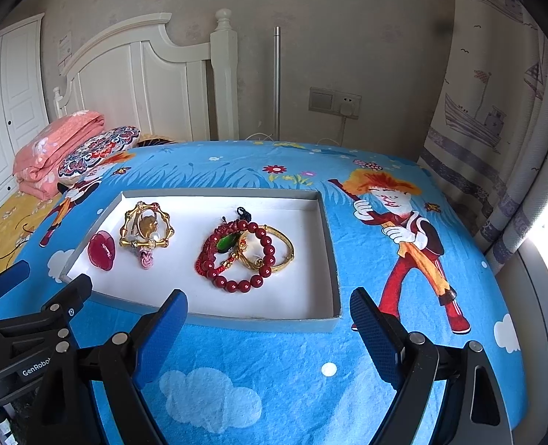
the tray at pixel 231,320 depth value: 15.9 centimeters.
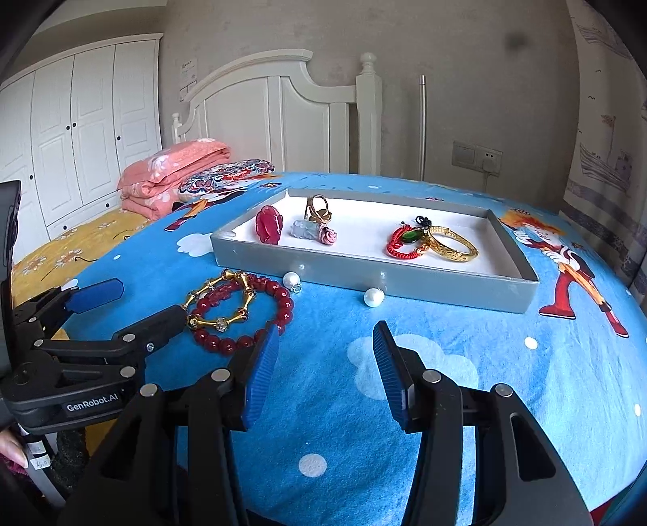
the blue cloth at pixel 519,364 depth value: 12.1 centimeters.
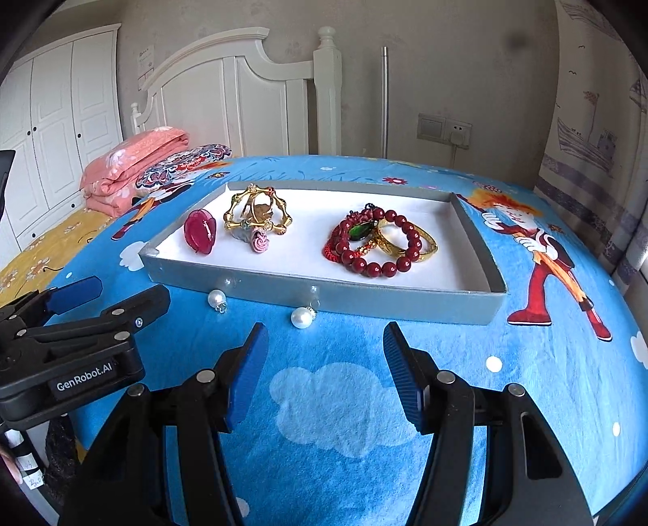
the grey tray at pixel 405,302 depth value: 14.9 centimeters.
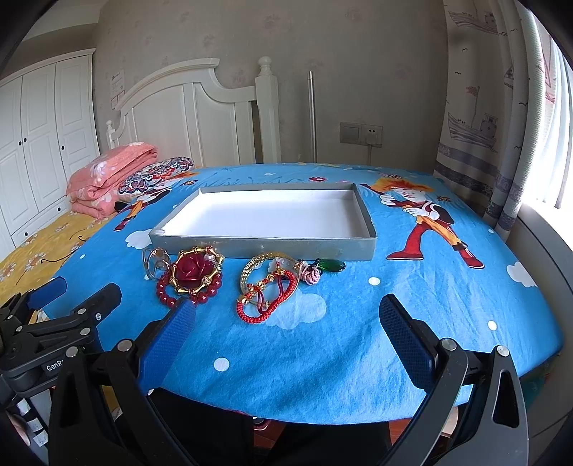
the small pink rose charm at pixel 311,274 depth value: 21.5 centimeters.
